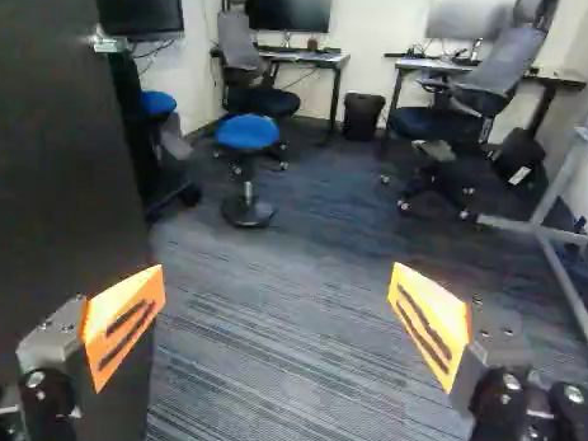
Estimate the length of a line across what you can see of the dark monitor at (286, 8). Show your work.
Real size ~ 77.0 cm
Opposite edges: (247, 8), (330, 8)
Apparent size = 330 - 247 = 83 px
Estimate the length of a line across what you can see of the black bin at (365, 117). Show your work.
Real size ~ 30.8 cm
Opposite edges: (345, 116), (378, 118)
Apparent size = sqrt((378 - 345)**2 + (118 - 116)**2) = 33 px
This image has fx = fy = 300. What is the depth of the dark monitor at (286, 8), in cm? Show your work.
Depth = focal length * real size / apparent size = 300 * 77.0 / 83 = 278.3 cm
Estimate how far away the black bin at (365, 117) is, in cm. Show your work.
Depth = focal length * real size / apparent size = 300 * 30.8 / 33 = 280.0 cm
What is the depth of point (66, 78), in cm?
60.3
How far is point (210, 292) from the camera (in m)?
1.333
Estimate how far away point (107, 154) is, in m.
0.819
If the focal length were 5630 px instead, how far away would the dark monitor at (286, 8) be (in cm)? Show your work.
Depth = focal length * real size / apparent size = 5630 * 77.0 / 83 = 5223.0 cm
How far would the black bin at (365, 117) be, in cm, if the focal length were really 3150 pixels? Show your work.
Depth = focal length * real size / apparent size = 3150 * 30.8 / 33 = 2940.0 cm
